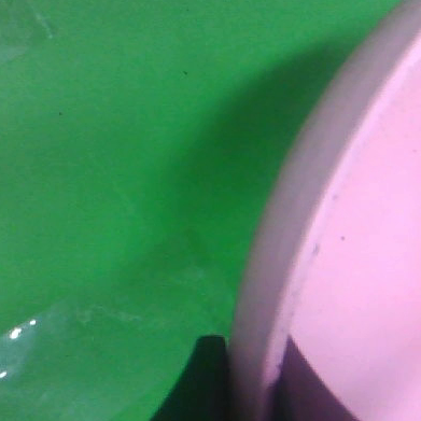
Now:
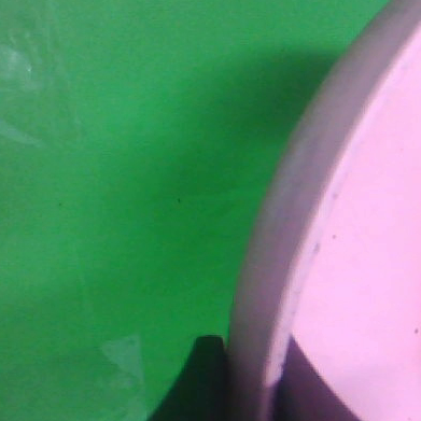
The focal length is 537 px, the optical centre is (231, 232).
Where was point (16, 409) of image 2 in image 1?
[107, 329]
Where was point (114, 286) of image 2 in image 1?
[158, 188]
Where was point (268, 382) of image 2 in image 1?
moved
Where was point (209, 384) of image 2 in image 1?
on the gripper
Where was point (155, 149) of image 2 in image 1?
[147, 26]
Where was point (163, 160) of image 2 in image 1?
[160, 37]
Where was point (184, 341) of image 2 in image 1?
[252, 225]
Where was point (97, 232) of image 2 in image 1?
[119, 136]
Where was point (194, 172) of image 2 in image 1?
[200, 40]
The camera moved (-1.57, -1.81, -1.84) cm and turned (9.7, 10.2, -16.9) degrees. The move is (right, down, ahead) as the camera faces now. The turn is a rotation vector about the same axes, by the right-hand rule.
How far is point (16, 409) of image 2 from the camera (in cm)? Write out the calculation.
Match in image 1: (107, 329)
Lens distortion: small
With the camera's turn undone = (107, 329) rotated by (-9.7, -10.2, 16.9) degrees = (-46, 375)
Disparity in x = -46 − 16 = -62 px
Pixels from centre = -46 − 231 = -277 px
Depth = (focal length × move right − pixels from centre × move ahead) / disparity = (537 × (-1.57) − (-277) × (-1.84)) / (-62) = (-843.09 − 509.68) / (-62) = -1352.77 / (-62) = 21.8 cm
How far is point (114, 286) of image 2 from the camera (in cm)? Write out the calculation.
Match in image 1: (158, 188)
Lens distortion: small
With the camera's turn undone = (158, 188) rotated by (-9.7, -10.2, 16.9) degrees = (62, 244)
Disparity in x = 62 − 114 = -52 px
Pixels from centre = 62 − 231 = -169 px
Depth = (focal length × move right − pixels from centre × move ahead) / disparity = (537 × (-1.57) − (-169) × (-1.84)) / (-52) = (-843.09 − 310.96) / (-52) = -1154.05 / (-52) = 22.2 cm
